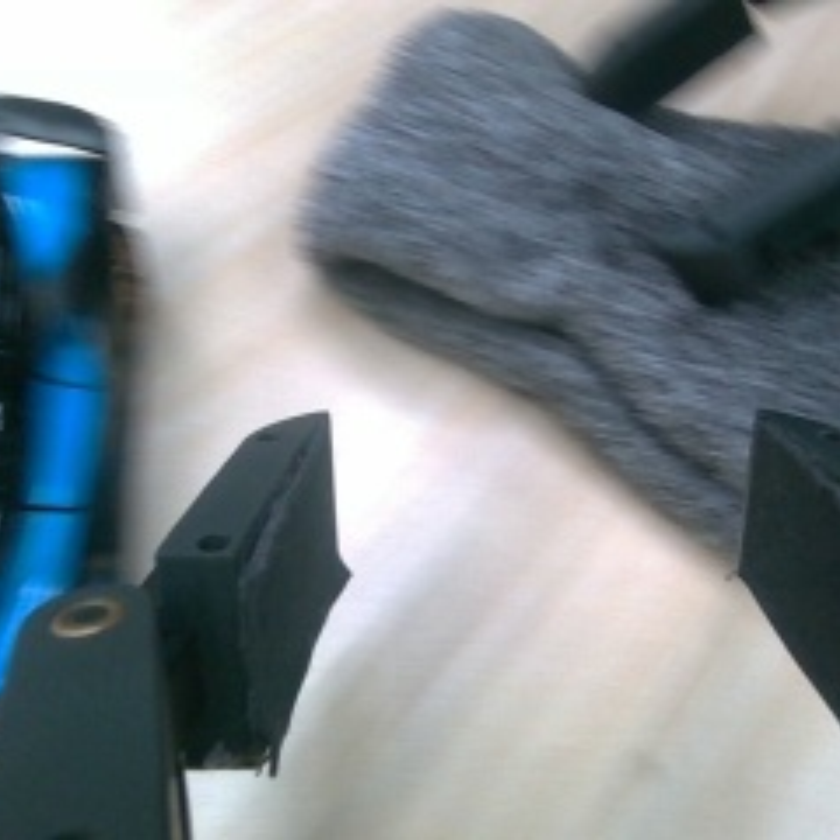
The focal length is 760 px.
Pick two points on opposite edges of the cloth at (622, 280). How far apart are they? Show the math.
True span ~ 8.2 cm
Edges: (539, 405), (729, 123)
Span in pixels = sqrt((729 - 539)**2 + (405 - 123)**2) = 340 px
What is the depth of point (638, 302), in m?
0.160
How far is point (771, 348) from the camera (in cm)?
16.0
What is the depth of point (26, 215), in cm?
14.6
